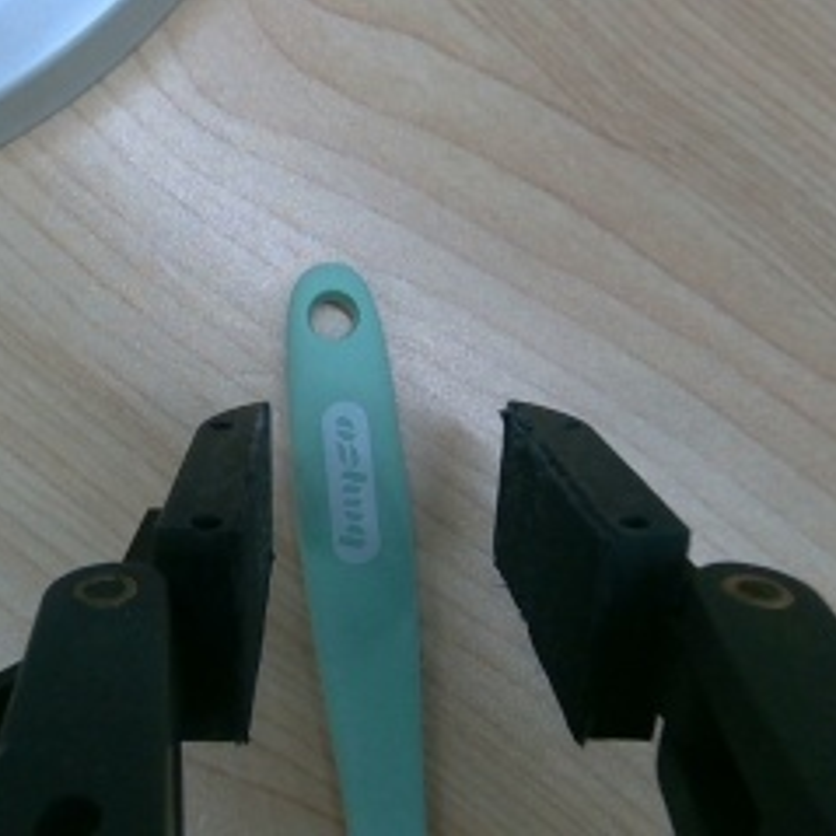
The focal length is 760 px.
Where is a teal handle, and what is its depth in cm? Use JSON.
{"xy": [355, 501], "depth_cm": 11.9}
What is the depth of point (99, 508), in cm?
12.5
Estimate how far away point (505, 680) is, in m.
0.125
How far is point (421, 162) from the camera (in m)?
0.129
